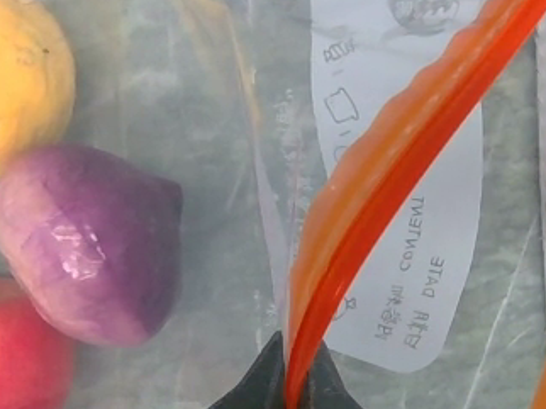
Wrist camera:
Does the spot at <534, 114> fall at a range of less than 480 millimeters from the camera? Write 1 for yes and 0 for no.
1
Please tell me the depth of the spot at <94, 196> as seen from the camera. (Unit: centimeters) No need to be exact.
It's roughly 22 centimeters from the lens.
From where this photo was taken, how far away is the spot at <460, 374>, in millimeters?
Its depth is about 347 millimeters.
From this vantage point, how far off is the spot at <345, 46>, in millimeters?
The camera is 322 millimeters from the spot at <345, 46>.
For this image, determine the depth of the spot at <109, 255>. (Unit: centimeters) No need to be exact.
Around 23 centimeters.
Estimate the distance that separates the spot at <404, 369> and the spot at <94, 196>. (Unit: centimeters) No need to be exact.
That's roughly 19 centimeters.
